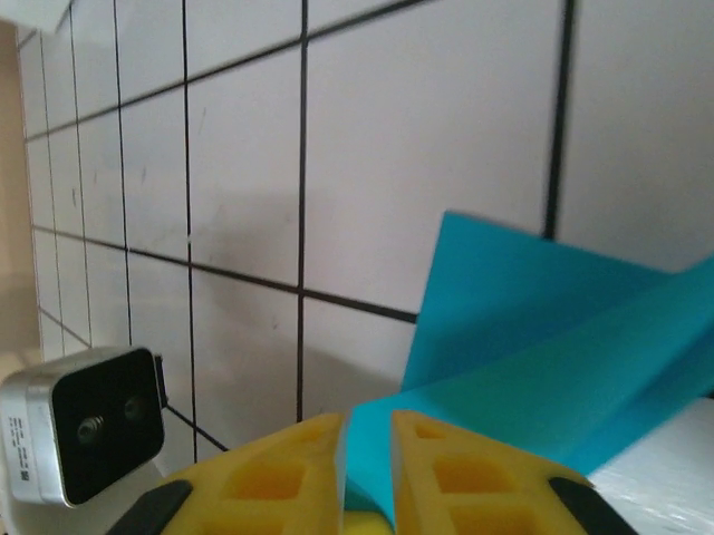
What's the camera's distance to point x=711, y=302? Looks like 9.0 cm.
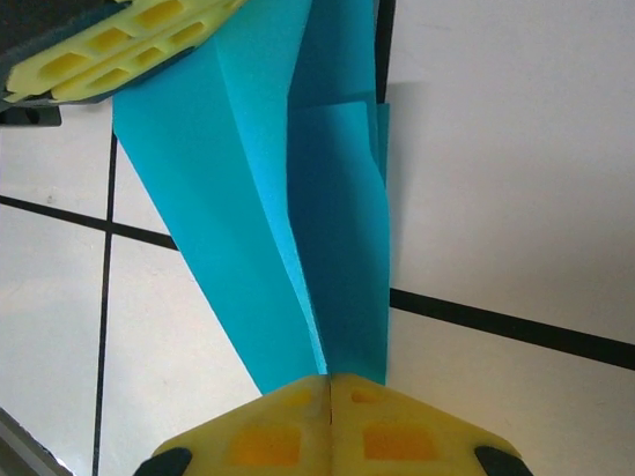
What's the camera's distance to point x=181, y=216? Looks like 12.9 cm.
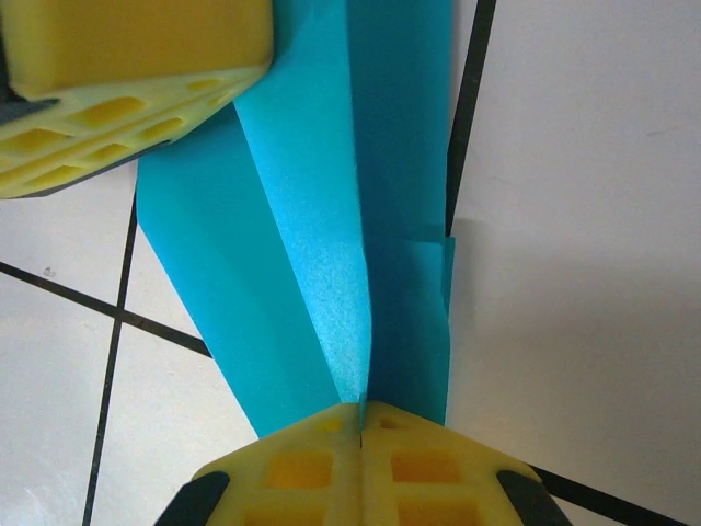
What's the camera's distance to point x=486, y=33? Looks like 8.8 cm.
